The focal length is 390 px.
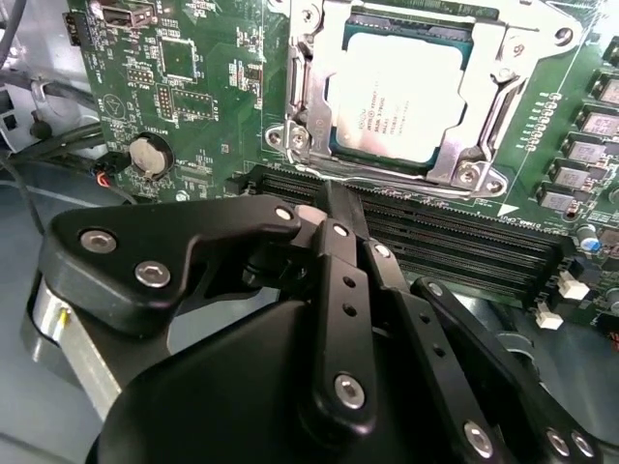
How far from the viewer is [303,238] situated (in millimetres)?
114

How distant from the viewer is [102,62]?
0.174 meters

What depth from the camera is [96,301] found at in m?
0.067

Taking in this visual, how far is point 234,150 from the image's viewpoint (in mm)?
182

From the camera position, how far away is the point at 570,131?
0.441ft

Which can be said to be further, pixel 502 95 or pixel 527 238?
pixel 527 238

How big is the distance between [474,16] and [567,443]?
4.66 inches

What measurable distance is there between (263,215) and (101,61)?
0.130 meters

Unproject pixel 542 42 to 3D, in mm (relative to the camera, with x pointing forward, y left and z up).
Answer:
(120, -74, 59)

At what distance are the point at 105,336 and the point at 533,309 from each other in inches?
6.72

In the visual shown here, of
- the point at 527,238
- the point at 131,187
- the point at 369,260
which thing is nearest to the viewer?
the point at 369,260

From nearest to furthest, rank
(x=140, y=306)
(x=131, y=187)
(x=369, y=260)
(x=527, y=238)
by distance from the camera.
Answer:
(x=140, y=306) < (x=369, y=260) < (x=527, y=238) < (x=131, y=187)

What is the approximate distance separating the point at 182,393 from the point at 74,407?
11.1 cm

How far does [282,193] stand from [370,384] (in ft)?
0.420

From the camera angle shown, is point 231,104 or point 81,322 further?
point 231,104

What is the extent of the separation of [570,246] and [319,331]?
132 millimetres

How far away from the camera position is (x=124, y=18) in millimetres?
145

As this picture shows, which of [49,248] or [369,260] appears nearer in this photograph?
[49,248]

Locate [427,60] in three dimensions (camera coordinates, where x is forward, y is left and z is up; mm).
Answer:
(128, -40, 57)

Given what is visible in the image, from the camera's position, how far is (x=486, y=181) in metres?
0.153

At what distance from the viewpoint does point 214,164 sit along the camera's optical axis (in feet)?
0.624

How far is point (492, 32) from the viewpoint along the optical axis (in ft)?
0.390

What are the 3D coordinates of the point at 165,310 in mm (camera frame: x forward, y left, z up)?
(69, 26, -15)
